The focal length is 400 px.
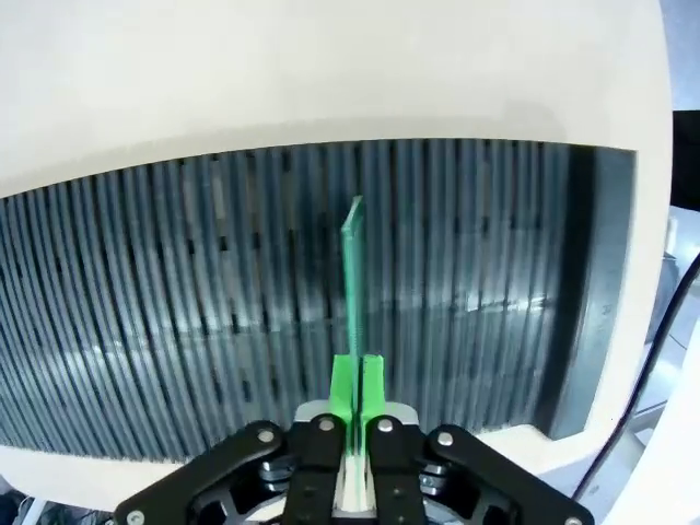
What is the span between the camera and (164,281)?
0.177 metres

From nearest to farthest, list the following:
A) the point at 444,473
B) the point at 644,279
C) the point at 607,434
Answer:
the point at 444,473 < the point at 644,279 < the point at 607,434

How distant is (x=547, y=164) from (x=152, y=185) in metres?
0.194

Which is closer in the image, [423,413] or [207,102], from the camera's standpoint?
[207,102]

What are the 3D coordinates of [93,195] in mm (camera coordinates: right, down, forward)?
(-124, -38, 159)

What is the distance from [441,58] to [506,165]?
6.5cm

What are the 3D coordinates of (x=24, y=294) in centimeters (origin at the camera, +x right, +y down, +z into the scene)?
(-18.6, 1.2, 16.9)

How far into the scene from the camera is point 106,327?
180 mm

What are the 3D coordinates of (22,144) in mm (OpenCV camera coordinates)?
(-189, -74, 161)

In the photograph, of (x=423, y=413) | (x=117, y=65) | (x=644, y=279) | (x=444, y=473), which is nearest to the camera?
(x=444, y=473)

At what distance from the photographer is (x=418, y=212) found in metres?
0.179

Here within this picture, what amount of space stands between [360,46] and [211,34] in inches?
2.95

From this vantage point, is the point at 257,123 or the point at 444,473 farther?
the point at 257,123

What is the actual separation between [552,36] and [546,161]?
0.273 ft

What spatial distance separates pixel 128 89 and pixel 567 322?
0.267 metres

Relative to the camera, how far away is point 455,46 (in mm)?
176

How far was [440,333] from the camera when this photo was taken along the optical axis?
201 millimetres

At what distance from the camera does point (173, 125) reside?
0.173m

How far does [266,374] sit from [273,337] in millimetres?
23

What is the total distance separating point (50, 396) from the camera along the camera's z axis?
18.9cm

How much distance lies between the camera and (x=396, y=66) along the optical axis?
0.582 ft

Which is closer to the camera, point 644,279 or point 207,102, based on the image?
point 207,102

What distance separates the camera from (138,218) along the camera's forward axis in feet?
0.545
